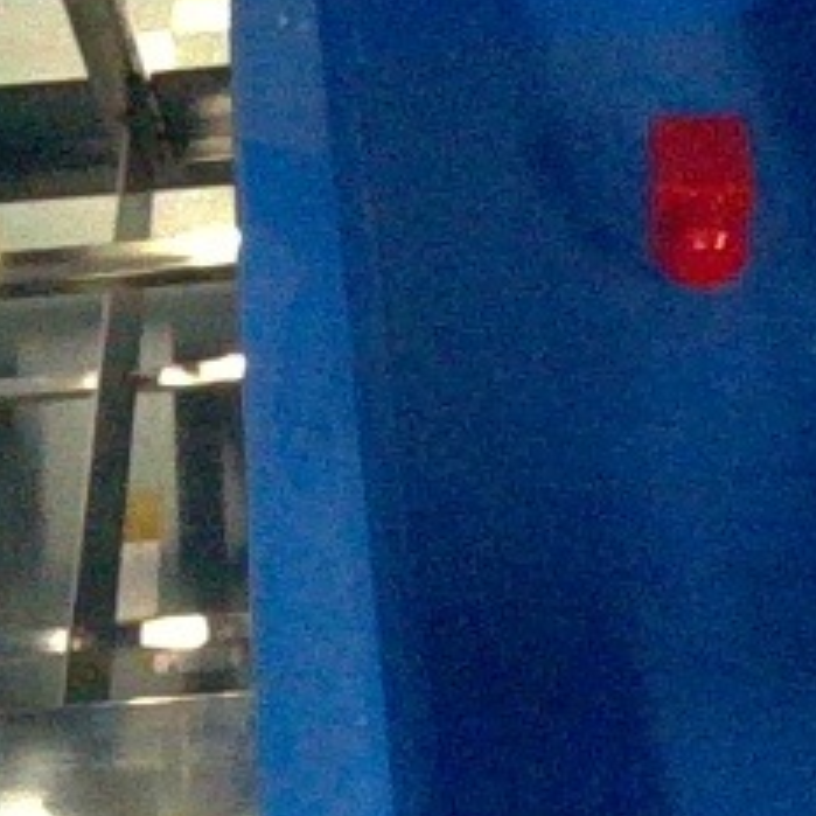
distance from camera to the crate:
193 millimeters
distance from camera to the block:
453 millimeters
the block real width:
35 millimeters
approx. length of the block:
59 millimeters
